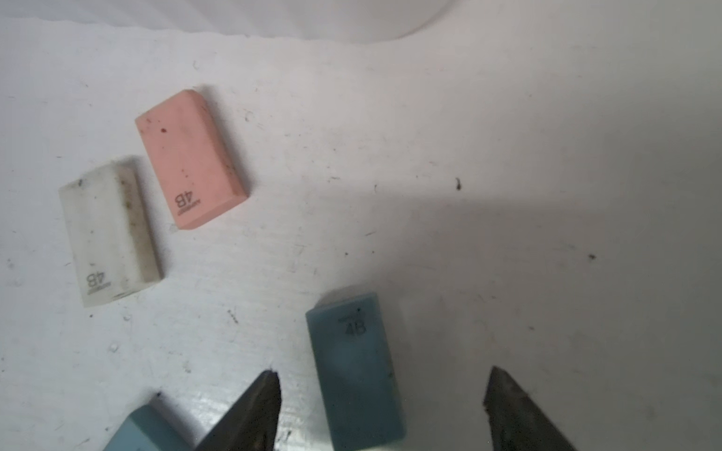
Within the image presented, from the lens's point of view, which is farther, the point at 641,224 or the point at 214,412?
the point at 214,412

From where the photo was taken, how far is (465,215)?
114mm

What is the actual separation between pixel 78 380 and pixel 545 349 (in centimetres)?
17.6

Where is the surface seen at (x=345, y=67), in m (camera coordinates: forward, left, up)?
(0.122, 0.006, 0.058)

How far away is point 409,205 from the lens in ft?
0.384

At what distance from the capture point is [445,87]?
11.6 centimetres

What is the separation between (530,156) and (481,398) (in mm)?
83

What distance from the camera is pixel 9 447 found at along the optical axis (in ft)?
0.445

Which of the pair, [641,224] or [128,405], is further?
[128,405]

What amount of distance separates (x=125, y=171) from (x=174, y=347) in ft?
0.216

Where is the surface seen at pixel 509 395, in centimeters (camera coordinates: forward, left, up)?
(8.1, -3.9, -4.1)

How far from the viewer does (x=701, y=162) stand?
0.103m

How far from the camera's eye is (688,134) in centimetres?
10.3

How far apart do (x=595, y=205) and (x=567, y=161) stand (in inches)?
0.68

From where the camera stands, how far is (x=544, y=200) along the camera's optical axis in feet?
0.361

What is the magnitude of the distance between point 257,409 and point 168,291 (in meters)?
0.070

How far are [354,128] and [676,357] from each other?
0.442 ft

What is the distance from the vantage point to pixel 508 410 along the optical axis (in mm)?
81

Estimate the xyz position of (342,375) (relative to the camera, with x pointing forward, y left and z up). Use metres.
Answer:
(0.110, 0.006, -0.047)

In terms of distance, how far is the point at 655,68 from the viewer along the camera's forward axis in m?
0.106
